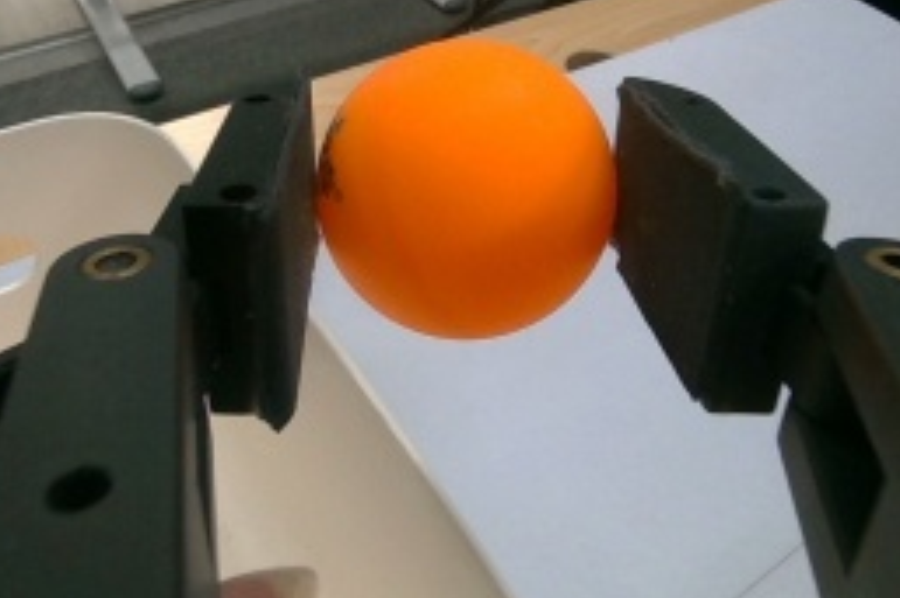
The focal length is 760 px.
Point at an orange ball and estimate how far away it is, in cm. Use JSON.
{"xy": [471, 187], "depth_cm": 10.5}
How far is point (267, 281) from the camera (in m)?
0.084
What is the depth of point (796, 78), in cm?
55.3
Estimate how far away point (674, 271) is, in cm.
9.7
